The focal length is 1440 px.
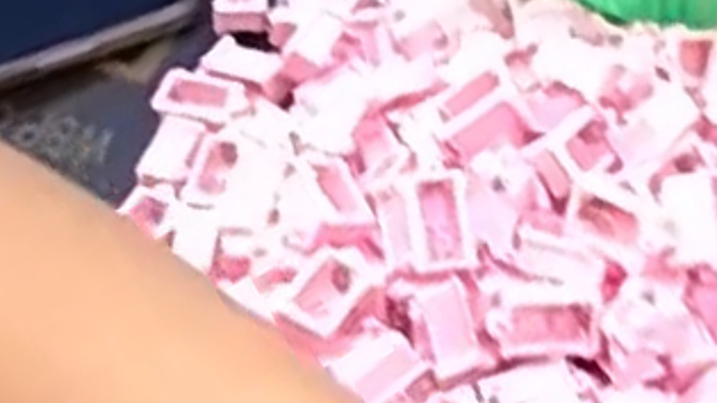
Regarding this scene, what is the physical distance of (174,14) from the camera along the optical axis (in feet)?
1.659

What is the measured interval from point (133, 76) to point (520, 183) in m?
0.175

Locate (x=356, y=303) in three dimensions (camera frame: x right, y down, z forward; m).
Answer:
(-0.001, 0.028, 0.396)

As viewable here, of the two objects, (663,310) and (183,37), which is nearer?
(663,310)

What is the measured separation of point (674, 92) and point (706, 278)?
59 mm

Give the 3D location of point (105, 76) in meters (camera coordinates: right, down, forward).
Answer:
(-0.089, -0.044, 0.507)

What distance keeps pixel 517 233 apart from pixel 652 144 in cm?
4.4

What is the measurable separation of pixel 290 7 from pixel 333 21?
1.21 inches

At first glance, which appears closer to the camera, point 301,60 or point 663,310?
point 663,310

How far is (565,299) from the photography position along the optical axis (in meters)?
0.389

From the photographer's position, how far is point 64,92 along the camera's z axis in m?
0.506

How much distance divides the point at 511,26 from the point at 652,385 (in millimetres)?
136

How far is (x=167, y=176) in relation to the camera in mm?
451

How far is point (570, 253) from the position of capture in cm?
39.0

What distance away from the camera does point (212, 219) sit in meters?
0.436

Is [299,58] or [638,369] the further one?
[299,58]

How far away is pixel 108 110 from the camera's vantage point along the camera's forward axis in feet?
1.678

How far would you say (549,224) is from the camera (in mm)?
398

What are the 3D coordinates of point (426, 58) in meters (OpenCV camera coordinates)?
(0.022, -0.045, 0.453)

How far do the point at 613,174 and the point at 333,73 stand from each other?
4.39 inches

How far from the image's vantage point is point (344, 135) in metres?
0.440
